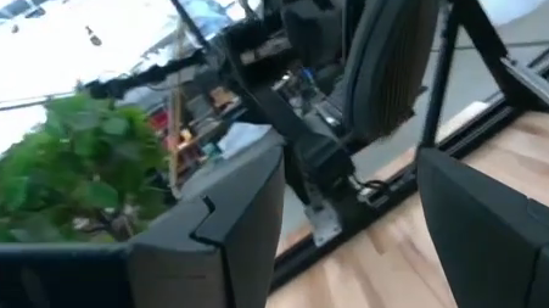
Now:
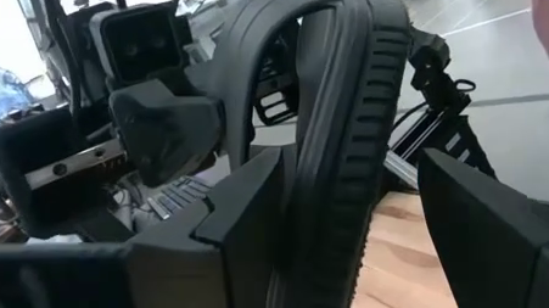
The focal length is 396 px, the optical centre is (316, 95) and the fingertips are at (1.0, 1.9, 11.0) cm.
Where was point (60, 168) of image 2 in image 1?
[257, 54]
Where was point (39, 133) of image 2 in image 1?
[245, 30]
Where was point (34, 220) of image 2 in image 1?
[246, 80]
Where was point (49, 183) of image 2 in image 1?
[252, 62]
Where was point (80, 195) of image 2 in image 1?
[267, 70]
